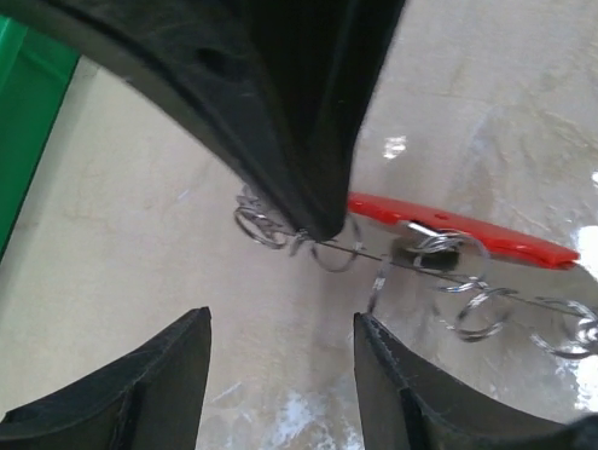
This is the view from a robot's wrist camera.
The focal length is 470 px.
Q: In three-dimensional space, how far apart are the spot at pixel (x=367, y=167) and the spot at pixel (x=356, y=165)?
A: 0.6 cm
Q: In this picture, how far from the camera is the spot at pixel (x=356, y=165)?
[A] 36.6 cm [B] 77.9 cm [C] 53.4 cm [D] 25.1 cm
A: [D] 25.1 cm
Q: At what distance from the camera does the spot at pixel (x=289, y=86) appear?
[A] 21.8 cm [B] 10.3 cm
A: [B] 10.3 cm
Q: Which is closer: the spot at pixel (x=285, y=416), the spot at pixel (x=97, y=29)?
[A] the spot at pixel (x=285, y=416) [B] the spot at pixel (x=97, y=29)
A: [B] the spot at pixel (x=97, y=29)
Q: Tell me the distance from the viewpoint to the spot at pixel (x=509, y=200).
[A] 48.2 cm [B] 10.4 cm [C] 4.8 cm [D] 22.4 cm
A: [D] 22.4 cm
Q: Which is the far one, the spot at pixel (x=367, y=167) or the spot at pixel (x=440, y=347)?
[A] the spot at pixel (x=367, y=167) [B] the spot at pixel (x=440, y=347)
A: [A] the spot at pixel (x=367, y=167)
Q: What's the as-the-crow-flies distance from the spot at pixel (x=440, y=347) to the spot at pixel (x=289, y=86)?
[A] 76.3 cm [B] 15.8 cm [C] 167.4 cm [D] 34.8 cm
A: [B] 15.8 cm
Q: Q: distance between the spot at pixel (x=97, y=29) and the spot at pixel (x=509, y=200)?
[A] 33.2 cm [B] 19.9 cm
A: [B] 19.9 cm
